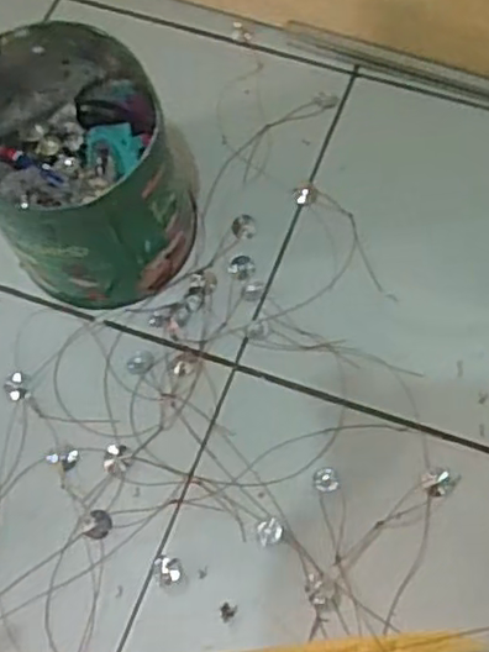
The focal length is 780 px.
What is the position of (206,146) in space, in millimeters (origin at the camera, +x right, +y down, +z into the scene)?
(-32, -156, 685)

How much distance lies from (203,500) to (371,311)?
0.645 ft

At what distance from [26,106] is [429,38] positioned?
325 millimetres

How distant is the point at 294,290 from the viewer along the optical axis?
0.63 meters

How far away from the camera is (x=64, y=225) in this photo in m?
0.57

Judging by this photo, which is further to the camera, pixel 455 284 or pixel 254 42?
pixel 254 42

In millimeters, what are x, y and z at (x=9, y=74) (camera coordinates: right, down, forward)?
(-164, -175, 560)

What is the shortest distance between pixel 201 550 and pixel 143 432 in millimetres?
99

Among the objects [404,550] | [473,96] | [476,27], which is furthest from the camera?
[473,96]

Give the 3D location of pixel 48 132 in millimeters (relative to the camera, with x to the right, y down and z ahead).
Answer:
(-162, -160, 661)

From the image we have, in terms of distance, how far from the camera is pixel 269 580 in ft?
1.79

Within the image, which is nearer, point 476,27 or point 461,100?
point 476,27

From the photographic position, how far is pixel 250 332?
0.62 meters

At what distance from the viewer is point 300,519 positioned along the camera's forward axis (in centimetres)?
55.9

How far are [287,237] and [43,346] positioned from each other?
214 millimetres

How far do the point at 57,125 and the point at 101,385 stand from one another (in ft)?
0.74

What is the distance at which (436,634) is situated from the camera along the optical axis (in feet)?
1.70

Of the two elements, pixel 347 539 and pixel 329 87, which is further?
pixel 329 87

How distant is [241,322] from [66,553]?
215mm

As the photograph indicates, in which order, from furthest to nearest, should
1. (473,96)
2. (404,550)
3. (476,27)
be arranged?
1. (473,96)
2. (476,27)
3. (404,550)

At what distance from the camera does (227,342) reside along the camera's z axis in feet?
2.01

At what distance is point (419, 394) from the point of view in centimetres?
58.6

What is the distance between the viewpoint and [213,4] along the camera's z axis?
2.416 feet
